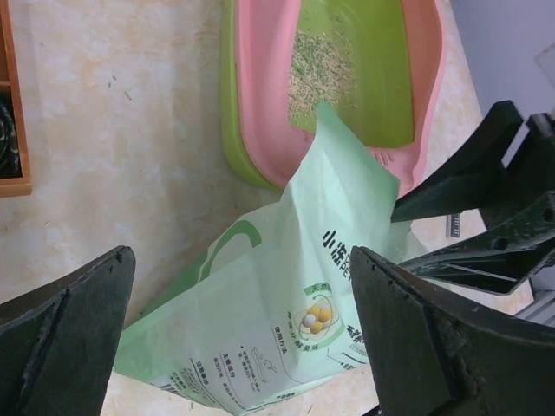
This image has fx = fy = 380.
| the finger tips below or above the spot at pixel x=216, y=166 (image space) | Below. |
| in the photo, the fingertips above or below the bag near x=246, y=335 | Above. |
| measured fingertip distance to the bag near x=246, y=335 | 0.15 meters. |
